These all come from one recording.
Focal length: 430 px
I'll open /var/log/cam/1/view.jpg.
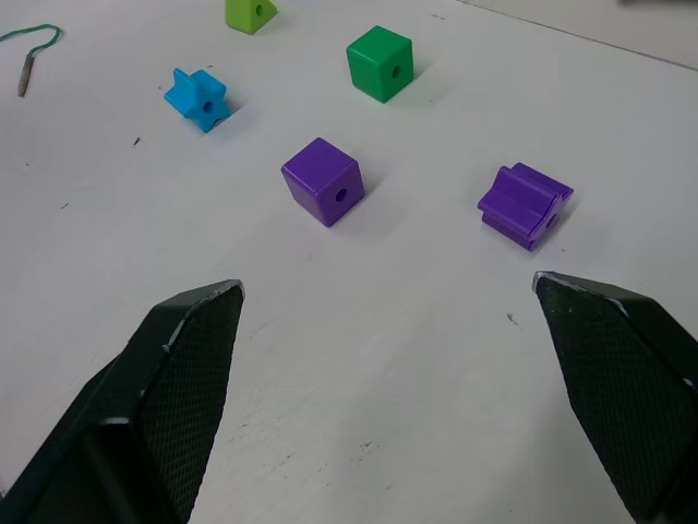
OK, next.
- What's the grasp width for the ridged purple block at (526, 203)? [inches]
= 1.3
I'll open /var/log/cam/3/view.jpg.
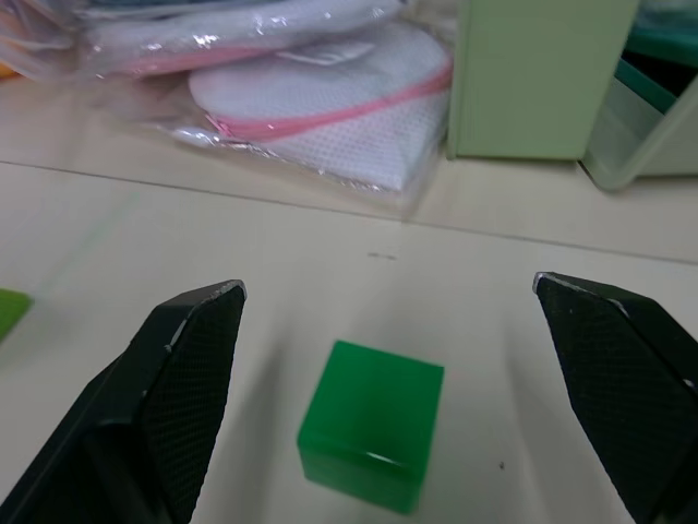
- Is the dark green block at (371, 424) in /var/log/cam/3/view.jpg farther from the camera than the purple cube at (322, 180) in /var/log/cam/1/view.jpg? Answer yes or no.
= No
